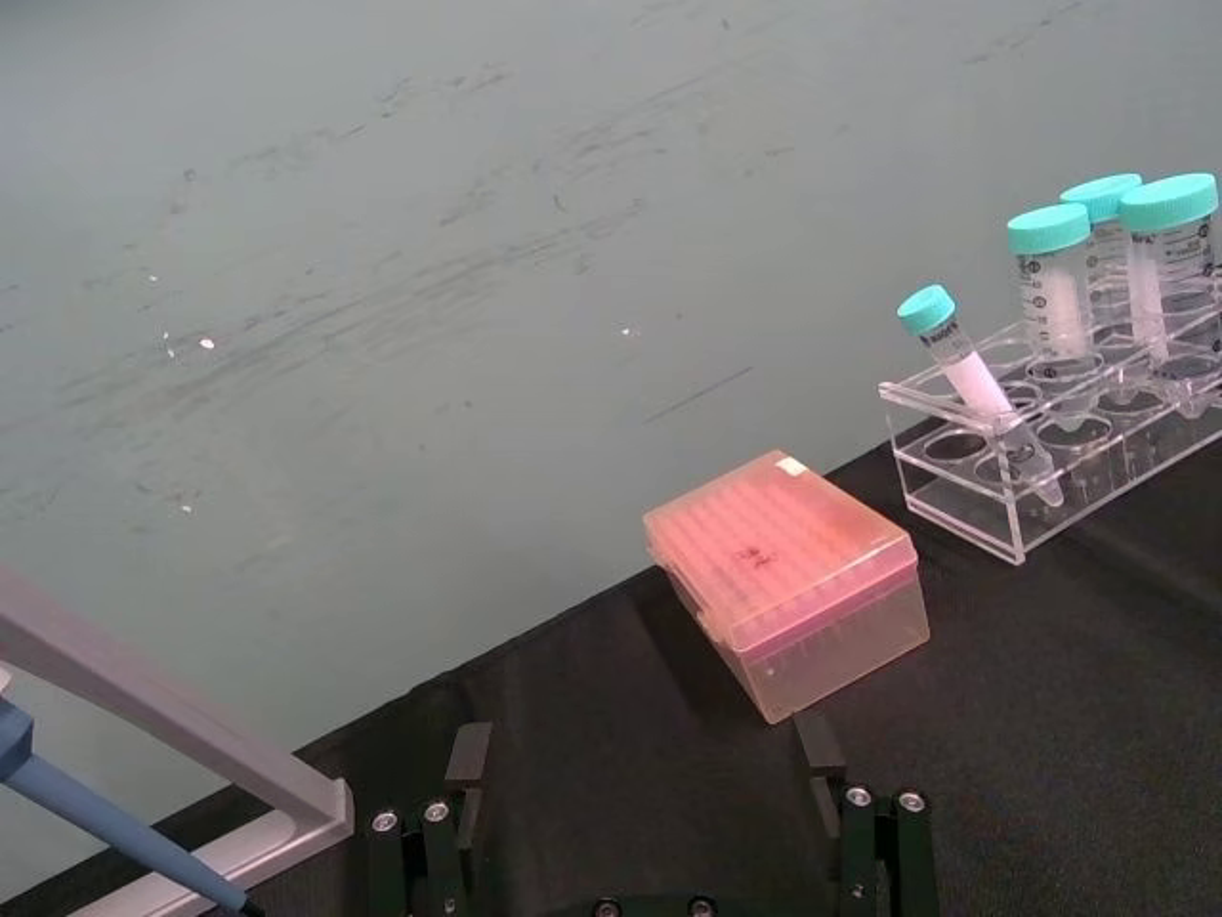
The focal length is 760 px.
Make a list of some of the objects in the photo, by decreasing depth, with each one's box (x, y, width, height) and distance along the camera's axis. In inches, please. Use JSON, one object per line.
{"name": "grey plastic stand", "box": [0, 567, 353, 350], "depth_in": 13.1}
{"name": "centrifuge tube", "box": [897, 285, 167, 221], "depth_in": 12.5}
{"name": "pink pipette tip box", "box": [643, 451, 287, 271], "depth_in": 11.6}
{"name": "blue pipette", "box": [0, 697, 263, 220], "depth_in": 8.2}

